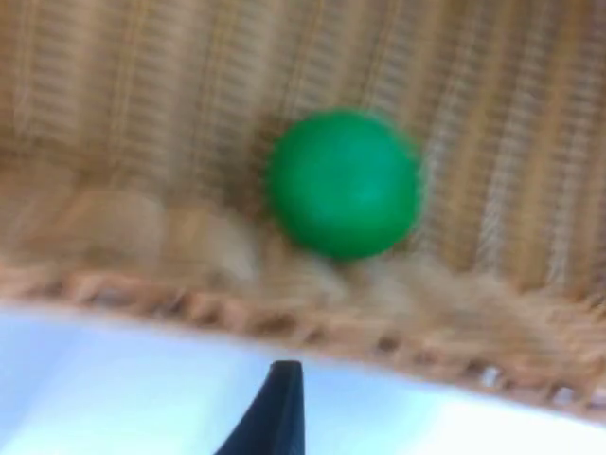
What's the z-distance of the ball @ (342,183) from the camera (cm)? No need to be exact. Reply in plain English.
Along the camera's viewing axis, the ball @ (342,183) is 15 centimeters out.
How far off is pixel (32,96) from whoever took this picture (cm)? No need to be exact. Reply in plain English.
Pixel (32,96) is at a depth of 17 centimeters.
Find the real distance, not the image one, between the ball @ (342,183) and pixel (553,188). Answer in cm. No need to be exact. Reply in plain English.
The distance of the ball @ (342,183) from pixel (553,188) is about 9 centimeters.
